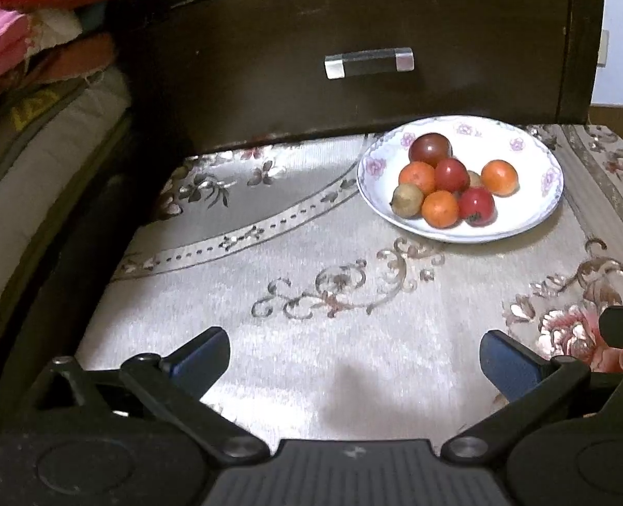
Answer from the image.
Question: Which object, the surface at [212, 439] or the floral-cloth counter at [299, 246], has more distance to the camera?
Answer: the floral-cloth counter at [299, 246]

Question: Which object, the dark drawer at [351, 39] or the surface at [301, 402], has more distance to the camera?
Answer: the dark drawer at [351, 39]

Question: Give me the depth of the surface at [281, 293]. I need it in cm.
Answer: 29.3 centimetres

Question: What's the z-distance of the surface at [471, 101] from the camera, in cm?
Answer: 37.9 centimetres

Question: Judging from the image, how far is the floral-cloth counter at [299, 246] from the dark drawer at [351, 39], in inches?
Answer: 8.5 inches

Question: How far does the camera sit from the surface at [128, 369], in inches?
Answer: 3.5 inches

